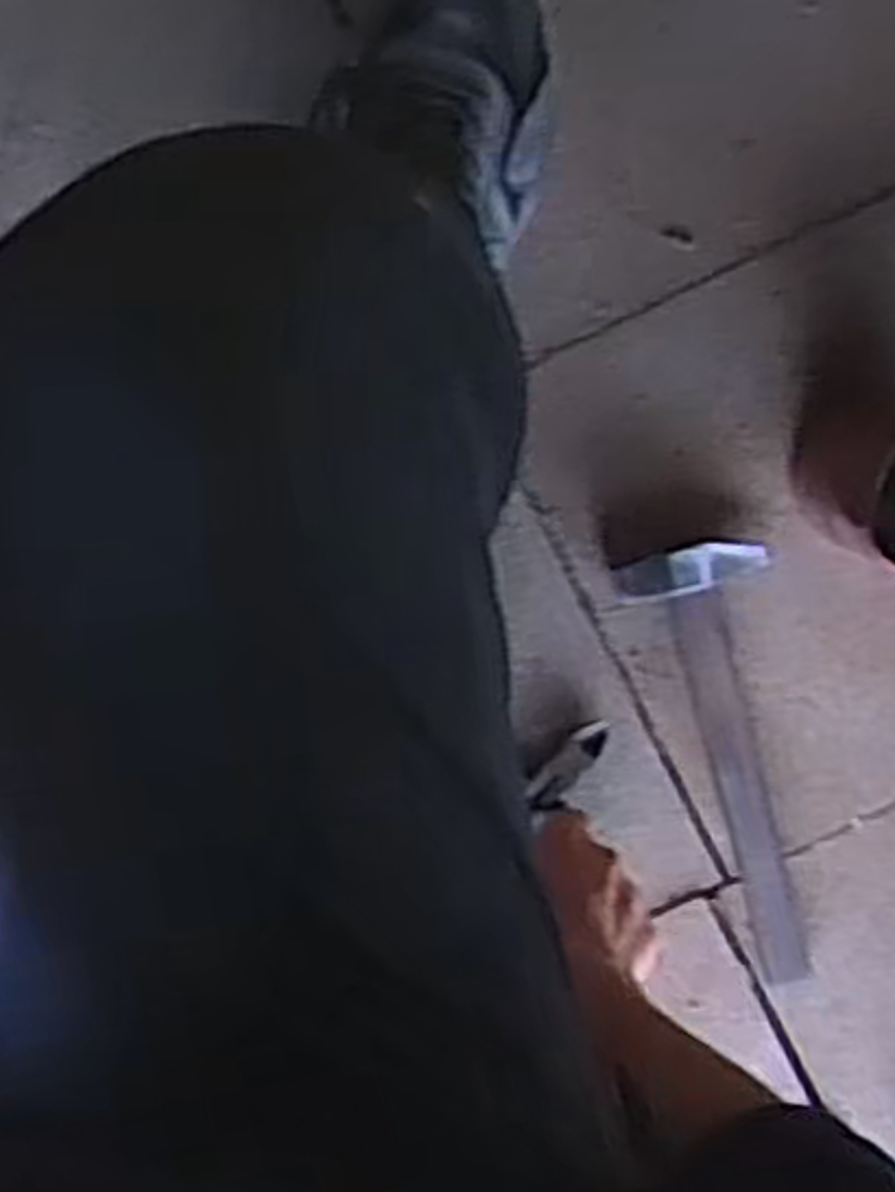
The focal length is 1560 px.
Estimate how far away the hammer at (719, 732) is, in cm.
84.9
